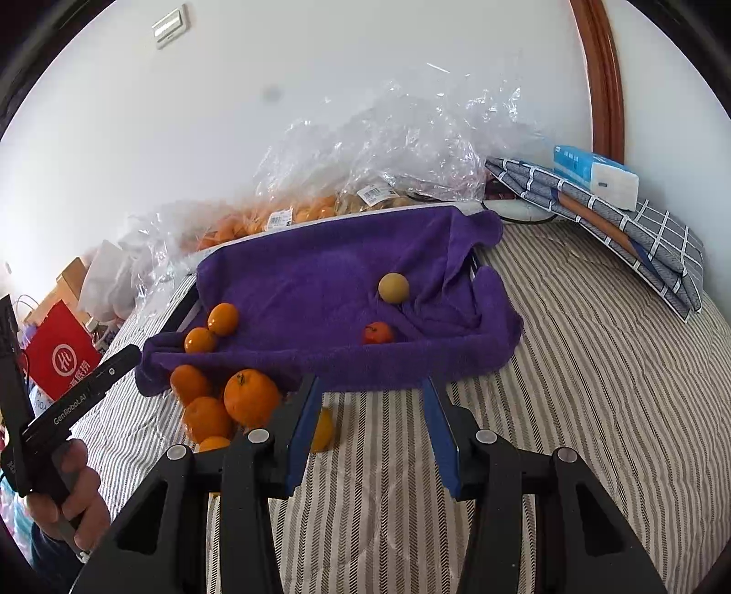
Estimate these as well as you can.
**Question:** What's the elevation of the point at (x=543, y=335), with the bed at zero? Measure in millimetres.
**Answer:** 0

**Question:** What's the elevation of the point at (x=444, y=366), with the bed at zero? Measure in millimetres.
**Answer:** 21

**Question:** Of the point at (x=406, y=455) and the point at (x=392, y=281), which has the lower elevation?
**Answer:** point at (x=406, y=455)

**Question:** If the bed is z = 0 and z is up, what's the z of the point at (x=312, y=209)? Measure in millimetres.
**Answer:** 37

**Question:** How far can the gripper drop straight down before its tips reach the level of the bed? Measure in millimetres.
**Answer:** 56

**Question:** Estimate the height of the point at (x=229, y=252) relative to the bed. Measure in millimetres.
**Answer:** 35

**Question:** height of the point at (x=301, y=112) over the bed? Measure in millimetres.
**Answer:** 190

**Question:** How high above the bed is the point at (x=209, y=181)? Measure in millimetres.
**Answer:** 128

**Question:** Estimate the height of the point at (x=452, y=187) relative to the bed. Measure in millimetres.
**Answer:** 54

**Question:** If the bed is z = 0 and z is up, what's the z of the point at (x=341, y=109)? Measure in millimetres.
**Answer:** 175

